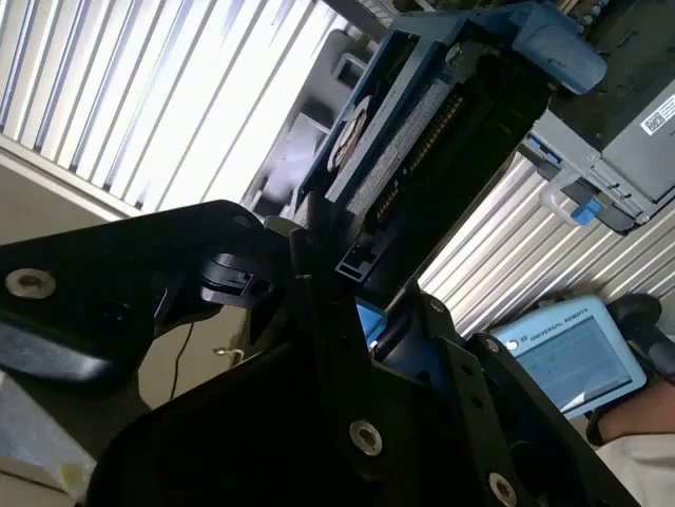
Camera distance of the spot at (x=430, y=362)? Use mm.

I'd estimate 98 mm.

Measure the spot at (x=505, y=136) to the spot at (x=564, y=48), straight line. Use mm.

Estimated: 22 mm.

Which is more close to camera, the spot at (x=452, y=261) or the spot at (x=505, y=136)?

The spot at (x=505, y=136) is nearer the lens.

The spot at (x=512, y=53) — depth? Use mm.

The spot at (x=512, y=53) sits about 96 mm away.

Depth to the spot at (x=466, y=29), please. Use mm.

It's about 105 mm away.

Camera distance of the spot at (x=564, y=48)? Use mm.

The camera is 92 mm from the spot at (x=564, y=48).

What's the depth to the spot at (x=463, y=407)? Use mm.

81 mm or so.

